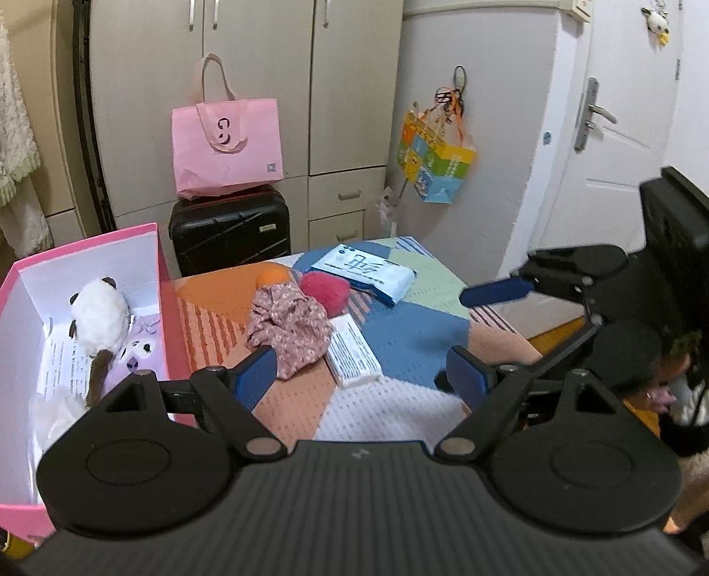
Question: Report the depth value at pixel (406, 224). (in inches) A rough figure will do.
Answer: 51

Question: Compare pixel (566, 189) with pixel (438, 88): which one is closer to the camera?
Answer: pixel (566, 189)

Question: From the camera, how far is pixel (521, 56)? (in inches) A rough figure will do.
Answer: 24

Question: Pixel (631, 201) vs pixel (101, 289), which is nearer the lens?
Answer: pixel (101, 289)

